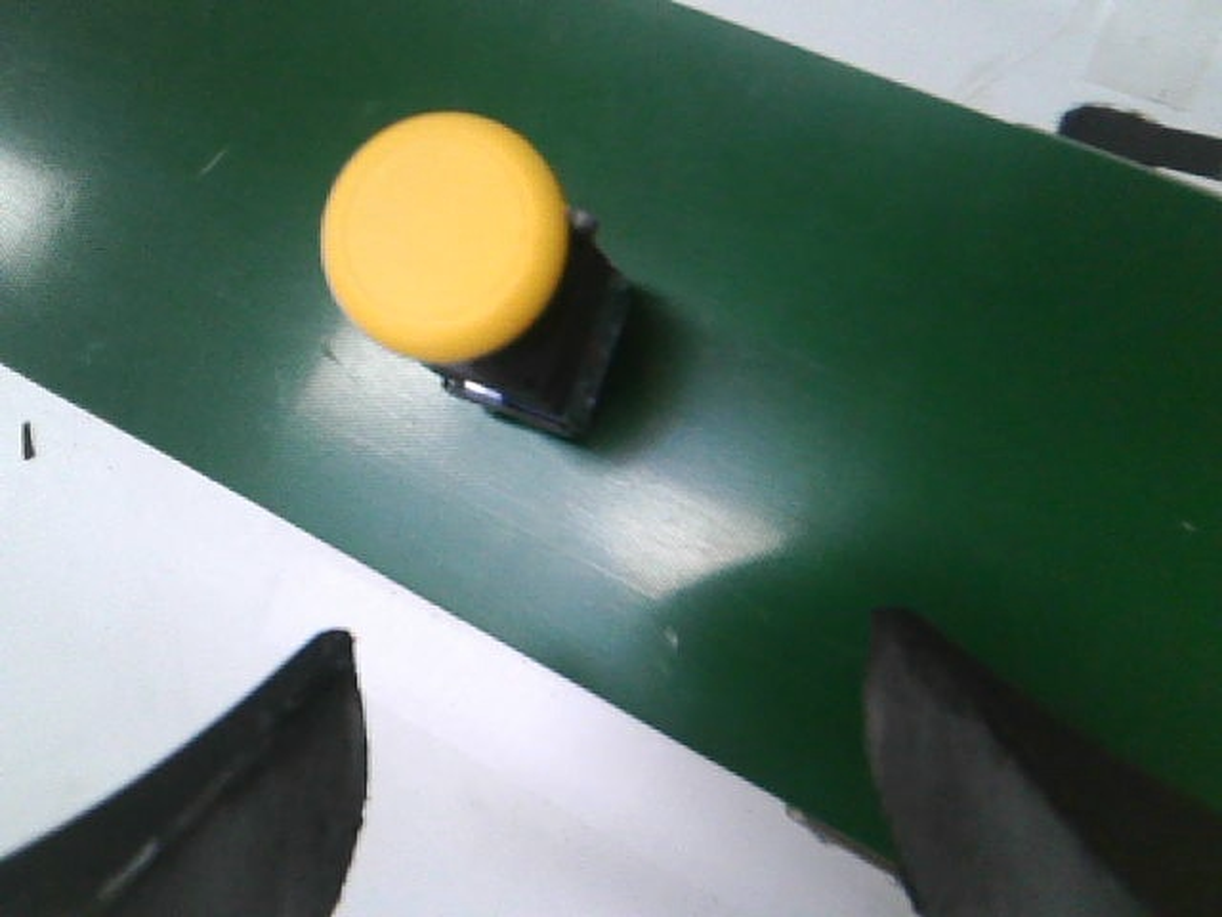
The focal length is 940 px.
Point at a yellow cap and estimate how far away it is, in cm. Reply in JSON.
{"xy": [443, 234], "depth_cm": 12.6}
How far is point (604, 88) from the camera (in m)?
0.217
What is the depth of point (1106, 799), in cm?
7.4
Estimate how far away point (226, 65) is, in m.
0.235
